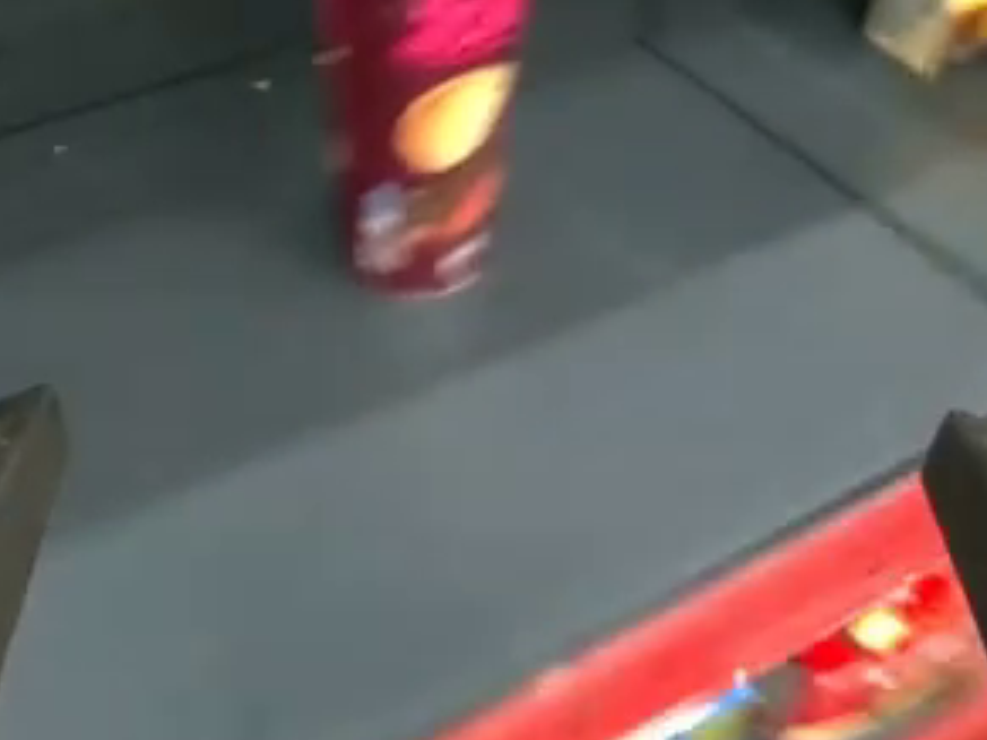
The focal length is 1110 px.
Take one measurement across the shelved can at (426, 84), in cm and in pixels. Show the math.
Real span ≈ 6.6 cm
Edge pixels: (330, 84), (513, 84)
Apparent span = 513 - 330 = 183 px
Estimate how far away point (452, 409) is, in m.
0.408
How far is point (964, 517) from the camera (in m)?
0.119
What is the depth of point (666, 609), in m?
0.357
